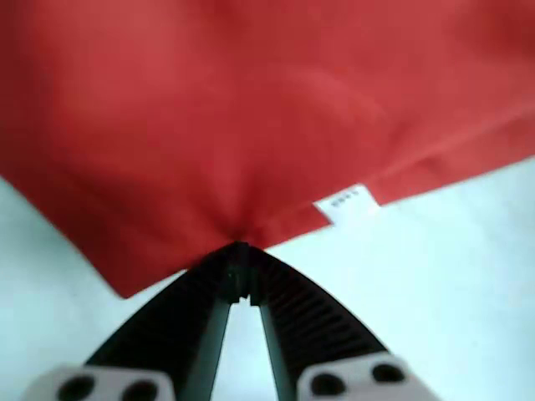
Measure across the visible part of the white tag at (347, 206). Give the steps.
True size ≈ 1.6 cm
Edges: (326, 216), (372, 196)
Size in the image = √((372 − 326)² + (216 − 196)²) = 50 px
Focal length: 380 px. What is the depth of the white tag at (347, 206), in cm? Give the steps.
Depth = focal length × true size ÷ size in the image = 380 × 1.6 ÷ 50 = 12.2 cm
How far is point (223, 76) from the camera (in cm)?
11.1
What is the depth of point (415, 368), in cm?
15.9
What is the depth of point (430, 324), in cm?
14.9
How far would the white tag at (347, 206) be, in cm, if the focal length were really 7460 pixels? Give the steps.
Depth = focal length × true size ÷ size in the image = 7460 × 1.6 ÷ 50 = 238.7 cm
